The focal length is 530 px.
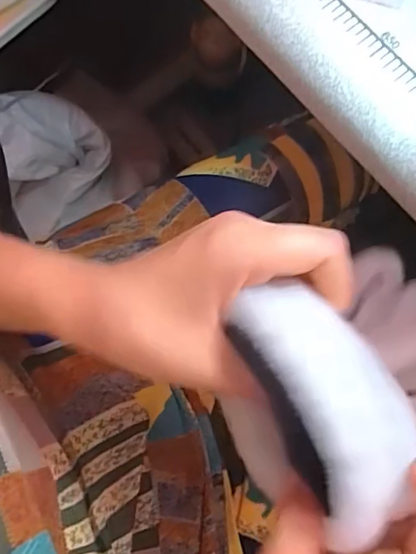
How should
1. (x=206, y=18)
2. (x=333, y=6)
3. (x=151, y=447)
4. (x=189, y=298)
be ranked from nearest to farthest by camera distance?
1. (x=189, y=298)
2. (x=333, y=6)
3. (x=151, y=447)
4. (x=206, y=18)

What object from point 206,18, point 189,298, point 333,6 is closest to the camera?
point 189,298

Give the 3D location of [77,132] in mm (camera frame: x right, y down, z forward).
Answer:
(-188, -211, 770)

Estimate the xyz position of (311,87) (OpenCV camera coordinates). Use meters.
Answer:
(0.062, -0.112, 0.307)

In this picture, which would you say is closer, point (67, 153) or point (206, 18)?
point (67, 153)

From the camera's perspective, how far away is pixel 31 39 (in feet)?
2.972

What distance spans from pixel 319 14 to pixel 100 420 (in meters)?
0.276

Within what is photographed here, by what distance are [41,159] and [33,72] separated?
302mm

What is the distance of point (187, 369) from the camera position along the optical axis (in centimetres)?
21.9

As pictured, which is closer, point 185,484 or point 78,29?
point 185,484

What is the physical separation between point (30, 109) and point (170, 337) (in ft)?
1.980

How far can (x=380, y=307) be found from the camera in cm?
22.1

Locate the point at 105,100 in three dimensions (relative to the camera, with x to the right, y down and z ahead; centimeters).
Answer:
(-19.8, -34.7, 103.4)

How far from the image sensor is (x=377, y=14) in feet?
0.958

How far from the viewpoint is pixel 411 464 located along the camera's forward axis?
0.191 meters

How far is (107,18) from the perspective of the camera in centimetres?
88.7

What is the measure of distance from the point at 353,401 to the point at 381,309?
0.048 meters

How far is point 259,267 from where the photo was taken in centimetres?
20.3

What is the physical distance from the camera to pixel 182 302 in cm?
20.9

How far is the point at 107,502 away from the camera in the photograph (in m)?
0.315

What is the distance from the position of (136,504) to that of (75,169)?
62.0 centimetres

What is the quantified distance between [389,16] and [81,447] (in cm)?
30.9
